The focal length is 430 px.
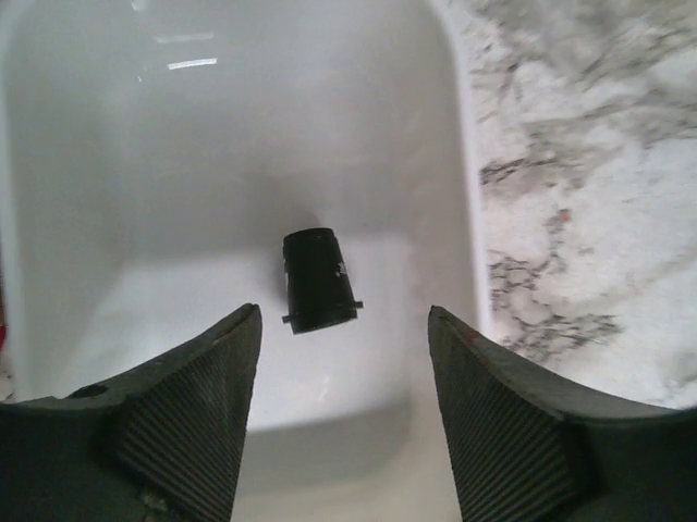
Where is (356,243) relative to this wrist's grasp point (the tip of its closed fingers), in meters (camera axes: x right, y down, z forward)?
(0.010, -0.028, 0.061)

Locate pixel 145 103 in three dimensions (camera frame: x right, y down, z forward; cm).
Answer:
(-9.5, -7.4, 19.8)

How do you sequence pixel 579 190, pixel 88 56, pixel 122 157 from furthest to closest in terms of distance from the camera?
1. pixel 579 190
2. pixel 122 157
3. pixel 88 56

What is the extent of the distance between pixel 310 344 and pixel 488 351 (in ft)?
0.407

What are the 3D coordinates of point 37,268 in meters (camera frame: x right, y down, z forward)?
(-0.106, 0.002, 0.144)

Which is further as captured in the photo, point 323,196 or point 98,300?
point 323,196

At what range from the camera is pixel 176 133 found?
0.201 metres

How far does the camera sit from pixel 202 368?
0.093 metres

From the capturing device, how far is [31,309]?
14.0 centimetres

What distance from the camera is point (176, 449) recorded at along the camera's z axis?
0.262 feet

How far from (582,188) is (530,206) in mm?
31

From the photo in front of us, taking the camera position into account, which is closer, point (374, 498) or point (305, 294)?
point (305, 294)

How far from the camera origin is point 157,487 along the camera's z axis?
0.072 m

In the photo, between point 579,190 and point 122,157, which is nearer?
point 122,157

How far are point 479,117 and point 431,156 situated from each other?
0.061 m

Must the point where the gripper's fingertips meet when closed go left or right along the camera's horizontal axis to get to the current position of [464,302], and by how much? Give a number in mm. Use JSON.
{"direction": "right", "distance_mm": 51}

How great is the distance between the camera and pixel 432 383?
0.704 ft

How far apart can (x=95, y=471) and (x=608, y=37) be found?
11.29 inches

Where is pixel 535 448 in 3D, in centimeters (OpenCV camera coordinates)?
(2.8, 2.7, 6.2)

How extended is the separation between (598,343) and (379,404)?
12.4cm

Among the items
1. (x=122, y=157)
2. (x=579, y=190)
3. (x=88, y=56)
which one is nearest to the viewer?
(x=88, y=56)

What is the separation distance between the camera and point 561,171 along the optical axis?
226 mm

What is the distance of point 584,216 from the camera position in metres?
0.228

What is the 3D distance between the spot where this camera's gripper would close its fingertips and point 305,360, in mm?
69

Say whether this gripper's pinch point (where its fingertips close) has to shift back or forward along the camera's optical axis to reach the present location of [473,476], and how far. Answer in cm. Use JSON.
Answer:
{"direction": "back", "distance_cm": 5.5}

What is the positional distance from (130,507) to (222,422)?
3.8 centimetres

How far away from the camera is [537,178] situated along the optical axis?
0.737 feet
